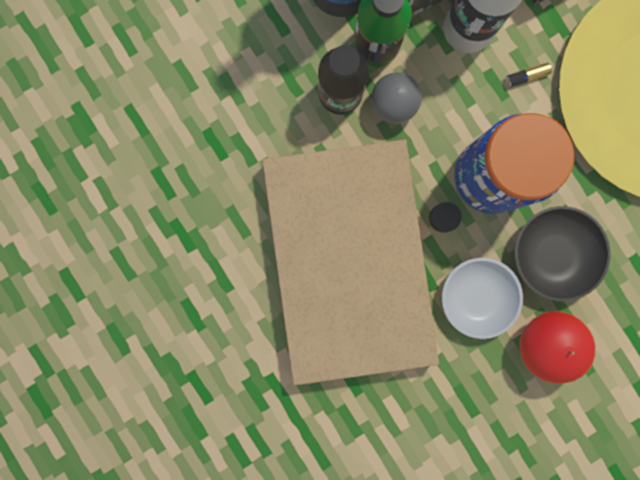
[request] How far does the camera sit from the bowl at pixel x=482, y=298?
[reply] approx. 75.3 centimeters
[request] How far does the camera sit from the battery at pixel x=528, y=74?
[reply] approx. 75.2 centimeters
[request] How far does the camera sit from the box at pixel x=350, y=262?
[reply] approx. 72.2 centimeters
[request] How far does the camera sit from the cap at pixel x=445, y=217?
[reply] approx. 73.9 centimeters
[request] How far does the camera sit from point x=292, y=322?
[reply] approx. 72.0 centimeters
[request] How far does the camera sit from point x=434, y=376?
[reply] approx. 75.4 centimeters
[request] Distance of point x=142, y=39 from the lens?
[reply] approx. 76.8 centimeters
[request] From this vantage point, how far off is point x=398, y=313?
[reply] approx. 72.0 centimeters
